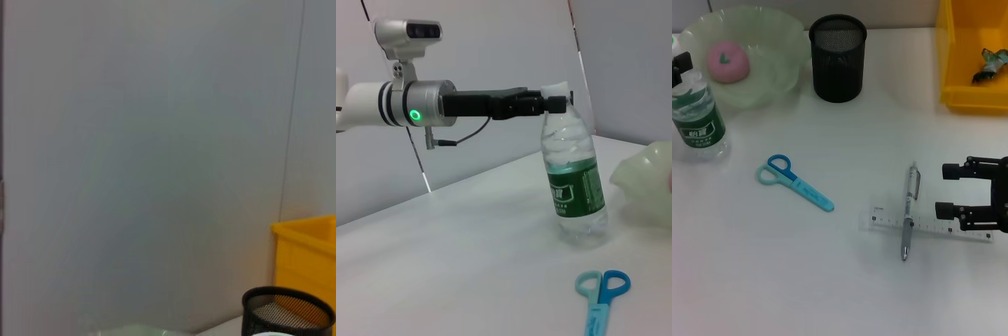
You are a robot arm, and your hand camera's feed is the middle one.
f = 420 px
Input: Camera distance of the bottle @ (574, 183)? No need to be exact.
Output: 48 centimeters.
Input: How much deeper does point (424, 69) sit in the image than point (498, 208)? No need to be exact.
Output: 14 centimeters.
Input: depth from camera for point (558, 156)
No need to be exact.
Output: 48 centimeters.
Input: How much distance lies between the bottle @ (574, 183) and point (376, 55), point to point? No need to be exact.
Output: 52 centimeters.
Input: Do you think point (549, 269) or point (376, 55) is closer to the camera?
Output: Point (549, 269).
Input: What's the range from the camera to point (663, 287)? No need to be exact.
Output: 40 centimeters.
